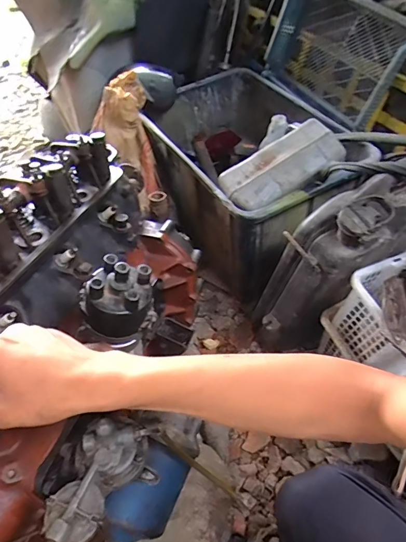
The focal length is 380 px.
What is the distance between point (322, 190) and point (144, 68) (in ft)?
2.08

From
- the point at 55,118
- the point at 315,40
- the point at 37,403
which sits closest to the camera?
the point at 37,403

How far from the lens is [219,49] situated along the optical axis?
1.27 m

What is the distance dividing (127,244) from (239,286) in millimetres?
512

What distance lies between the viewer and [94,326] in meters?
0.42

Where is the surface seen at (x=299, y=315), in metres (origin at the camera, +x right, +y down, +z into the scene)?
(0.202, 0.094, 0.806)

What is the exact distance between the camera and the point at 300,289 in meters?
0.75

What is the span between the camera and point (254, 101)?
1170mm

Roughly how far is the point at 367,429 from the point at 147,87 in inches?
39.76

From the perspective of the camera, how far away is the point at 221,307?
111.1 cm

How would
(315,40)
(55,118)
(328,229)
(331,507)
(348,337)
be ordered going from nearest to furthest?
1. (331,507)
2. (328,229)
3. (348,337)
4. (315,40)
5. (55,118)

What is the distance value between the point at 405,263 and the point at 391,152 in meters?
0.29

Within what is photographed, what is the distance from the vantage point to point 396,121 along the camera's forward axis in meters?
0.91

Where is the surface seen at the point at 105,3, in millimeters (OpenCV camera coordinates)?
(-277, -758, 1094)

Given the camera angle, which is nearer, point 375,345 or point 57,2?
point 375,345

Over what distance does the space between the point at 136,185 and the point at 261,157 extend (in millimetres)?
295

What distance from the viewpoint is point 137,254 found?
66.8 cm

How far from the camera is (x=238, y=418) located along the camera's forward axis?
12.84 inches

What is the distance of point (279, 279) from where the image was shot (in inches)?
32.26

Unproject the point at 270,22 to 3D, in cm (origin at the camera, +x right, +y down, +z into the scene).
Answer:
(19.1, -70.5, 109.2)

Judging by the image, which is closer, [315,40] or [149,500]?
[149,500]

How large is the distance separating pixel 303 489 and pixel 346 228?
1.266 feet

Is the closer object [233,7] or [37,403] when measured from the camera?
[37,403]
